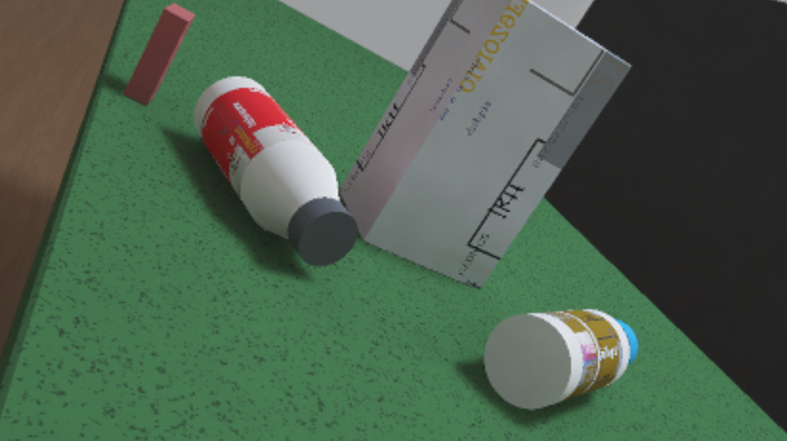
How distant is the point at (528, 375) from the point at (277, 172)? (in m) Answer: 0.149
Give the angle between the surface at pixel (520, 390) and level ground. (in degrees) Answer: 90
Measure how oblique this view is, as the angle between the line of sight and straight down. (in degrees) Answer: 74
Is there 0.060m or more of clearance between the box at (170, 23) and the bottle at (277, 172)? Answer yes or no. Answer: No
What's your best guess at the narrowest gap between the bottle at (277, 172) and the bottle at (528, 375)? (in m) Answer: 0.078
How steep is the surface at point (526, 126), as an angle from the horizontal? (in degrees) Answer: 90
